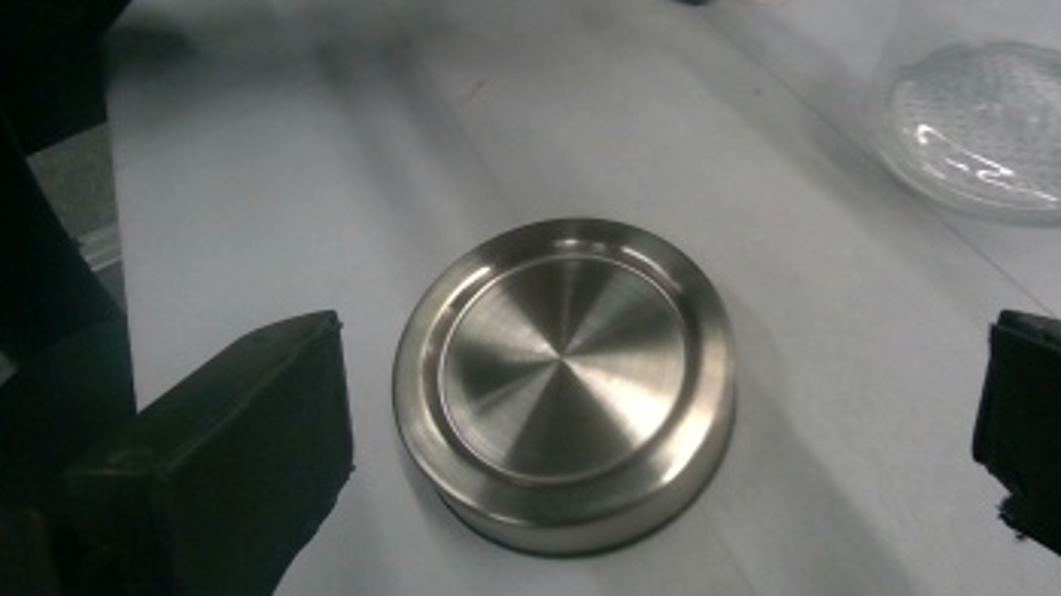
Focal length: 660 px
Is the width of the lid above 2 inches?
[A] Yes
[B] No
A
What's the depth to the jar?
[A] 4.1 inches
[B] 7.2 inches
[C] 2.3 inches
B
